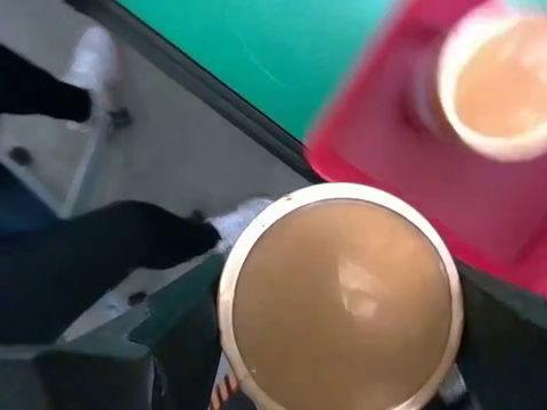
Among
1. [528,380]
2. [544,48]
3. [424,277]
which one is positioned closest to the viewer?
[528,380]

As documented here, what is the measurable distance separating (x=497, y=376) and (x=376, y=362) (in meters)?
0.025

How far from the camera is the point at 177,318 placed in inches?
2.78

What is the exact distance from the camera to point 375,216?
88mm

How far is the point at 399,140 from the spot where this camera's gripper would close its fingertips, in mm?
193

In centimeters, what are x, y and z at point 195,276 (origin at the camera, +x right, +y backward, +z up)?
(-1.8, -8.9, -1.7)

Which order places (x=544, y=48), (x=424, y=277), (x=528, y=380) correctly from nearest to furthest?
(x=528, y=380) → (x=424, y=277) → (x=544, y=48)

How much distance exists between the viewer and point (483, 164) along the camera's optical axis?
263mm

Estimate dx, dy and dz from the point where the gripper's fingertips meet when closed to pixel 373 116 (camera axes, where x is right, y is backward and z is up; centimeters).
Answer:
(5.7, -16.4, 8.5)

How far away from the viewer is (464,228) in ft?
0.905

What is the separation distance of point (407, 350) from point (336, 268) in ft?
0.080

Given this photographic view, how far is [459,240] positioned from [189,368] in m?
0.259

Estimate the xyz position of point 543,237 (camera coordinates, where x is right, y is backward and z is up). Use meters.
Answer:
(0.204, -0.263, -0.025)

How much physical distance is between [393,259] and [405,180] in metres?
0.207

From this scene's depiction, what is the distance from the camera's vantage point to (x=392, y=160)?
0.276 m

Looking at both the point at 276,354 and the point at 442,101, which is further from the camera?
the point at 442,101

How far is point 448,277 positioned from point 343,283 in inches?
1.06

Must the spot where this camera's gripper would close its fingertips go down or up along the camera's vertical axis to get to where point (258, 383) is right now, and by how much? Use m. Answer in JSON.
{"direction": "down", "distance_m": 0.020}

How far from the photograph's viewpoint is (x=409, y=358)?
81mm

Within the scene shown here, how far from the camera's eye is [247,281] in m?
0.084

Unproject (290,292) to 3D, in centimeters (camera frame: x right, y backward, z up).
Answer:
(0.4, -8.4, -2.0)

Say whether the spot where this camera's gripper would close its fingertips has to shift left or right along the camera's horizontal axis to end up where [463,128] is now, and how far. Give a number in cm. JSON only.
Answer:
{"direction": "right", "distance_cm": 6.4}

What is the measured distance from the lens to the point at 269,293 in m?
0.084

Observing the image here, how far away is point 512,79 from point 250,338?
5.80 inches

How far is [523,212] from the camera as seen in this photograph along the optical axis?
0.264 metres

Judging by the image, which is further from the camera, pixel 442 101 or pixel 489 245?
pixel 489 245

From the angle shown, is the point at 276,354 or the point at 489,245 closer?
the point at 276,354
